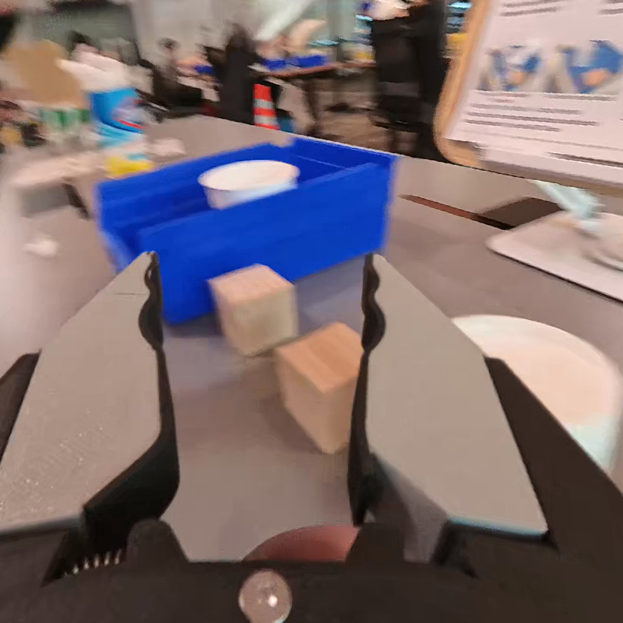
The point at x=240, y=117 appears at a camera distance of 219.5 centimeters.
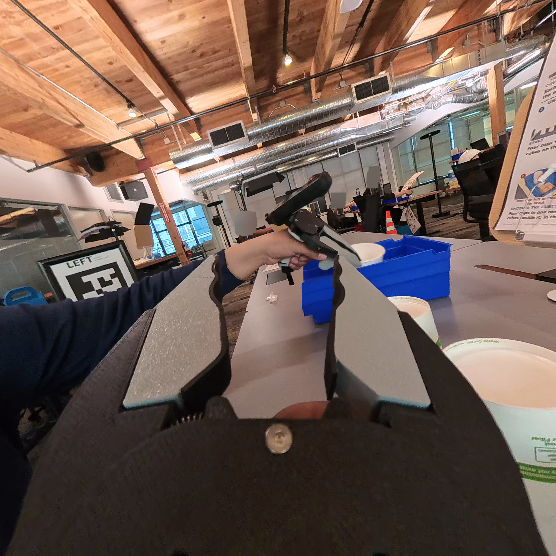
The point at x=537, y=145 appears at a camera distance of 32.3 centimeters.
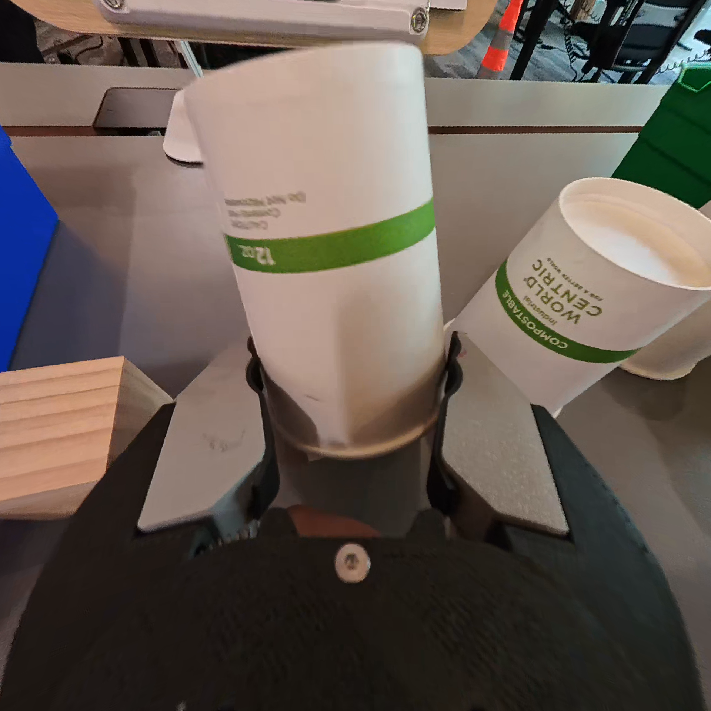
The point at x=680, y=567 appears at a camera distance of 15.2 centimeters.
